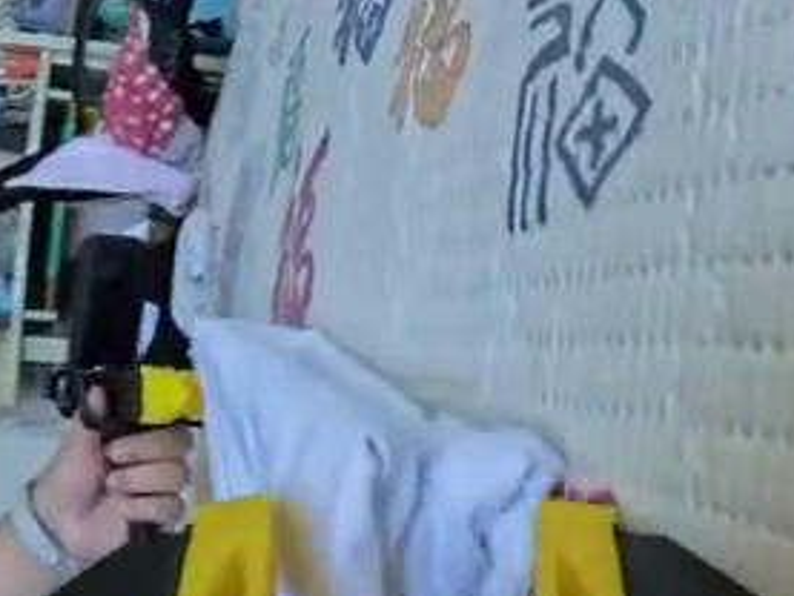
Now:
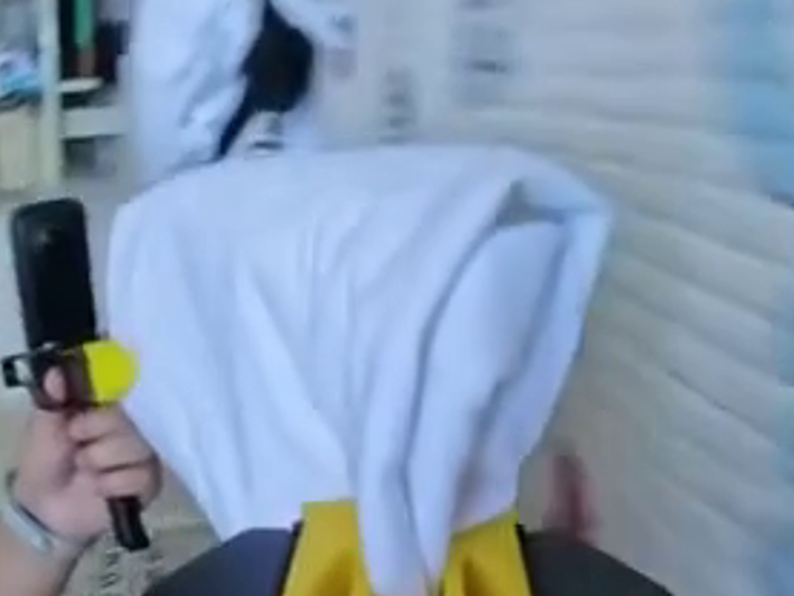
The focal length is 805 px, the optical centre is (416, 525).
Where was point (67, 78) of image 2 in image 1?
[31, 308]
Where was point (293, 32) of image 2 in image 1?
[187, 336]
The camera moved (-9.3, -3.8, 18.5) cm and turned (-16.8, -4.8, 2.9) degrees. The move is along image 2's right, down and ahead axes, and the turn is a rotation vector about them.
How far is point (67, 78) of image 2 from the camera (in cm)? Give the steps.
Match in image 1: (31, 308)
Lens distortion: too large to triangulate
Estimated depth ≈ 180.1 cm
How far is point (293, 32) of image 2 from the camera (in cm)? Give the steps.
Match in image 1: (187, 336)
Lens distortion: too large to triangulate
Estimated depth ≈ 53.1 cm
